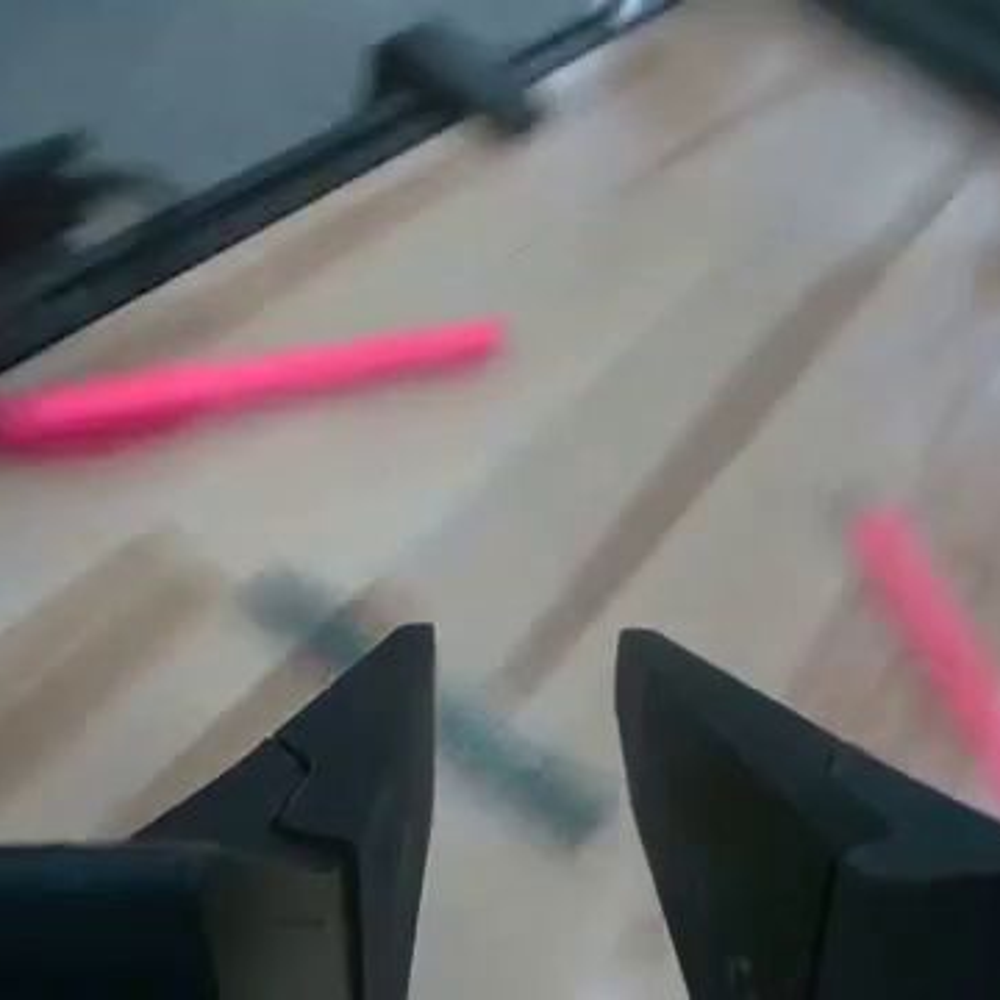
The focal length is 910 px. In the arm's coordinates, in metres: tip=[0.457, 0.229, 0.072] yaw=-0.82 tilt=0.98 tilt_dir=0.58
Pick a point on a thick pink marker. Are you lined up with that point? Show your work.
Thick pink marker: pixel (148, 401)
Where the gripper would land if it went straight down: (389, 836)
Gap right in the picture ≈ -0.061 m
Gap up in the picture ≈ 0.091 m
Picture right, in the arm's axes = (cos(yaw), sin(yaw)) = (cos(-0.82), sin(-0.82)) = (0.682, -0.731)
Picture up, in the arm's axes = (-sin(yaw), cos(yaw)) = (0.731, 0.682)
Move = gap right · picture right + gap up · picture up = -0.061 · (0.682, -0.731) + 0.091 · (0.731, 0.682) = (0.025, 0.107) m
New position = tip + move = (0.457, 0.229) + (0.025, 0.107) = (0.482, 0.336) m
Distance to move = √(0.025² + 0.107²) = 0.110 m
Lined up (within 0.02 m)? 0.110 ≥ 0.02, so no
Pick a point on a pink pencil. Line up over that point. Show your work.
Pink pencil: pixel (901, 573)
Where the gripper would land if it went straight down: (389, 836)
Gap right in the picture ≈ 0.137 m
Gap up in the picture ≈ 0.076 m
Picture right, in the arm's axes = (cos(yaw), sin(yaw)) = (cos(-0.82), sin(-0.82)) = (0.682, -0.731)
Picture up, in the arm's axes = (-sin(yaw), cos(yaw)) = (0.731, 0.682)
Move = gap right · picture right + gap up · picture up = 0.137 · (0.682, -0.731) + 0.076 · (0.731, 0.682) = (0.149, -0.048) m
New position = tip + move = (0.457, 0.229) + (0.149, -0.048) = (0.606, 0.181) m
Distance to move = √(0.149² + (-0.048)²) = 0.157 m
Already lined up (within 0.02 m)? 0.157 ≥ 0.02, so no
